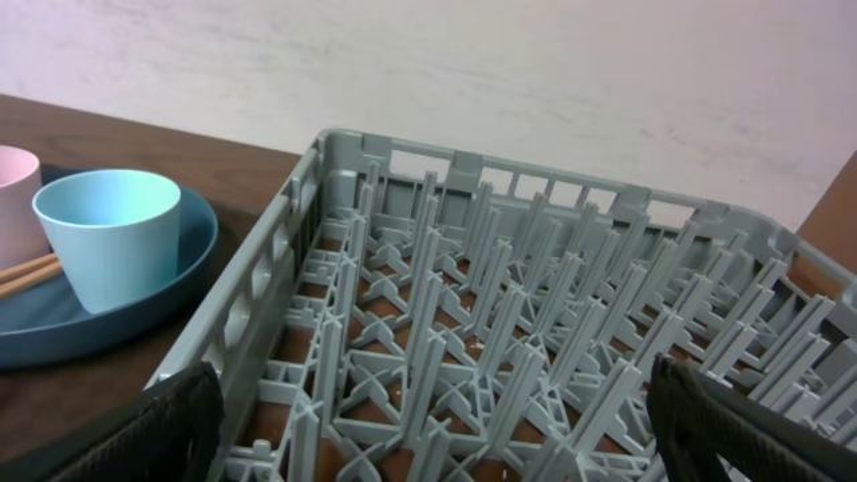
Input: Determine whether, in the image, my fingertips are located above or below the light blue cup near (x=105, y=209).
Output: below
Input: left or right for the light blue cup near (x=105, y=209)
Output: left
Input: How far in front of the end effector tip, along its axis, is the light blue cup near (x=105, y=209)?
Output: 200 millimetres
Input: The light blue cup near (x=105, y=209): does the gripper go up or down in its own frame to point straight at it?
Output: down
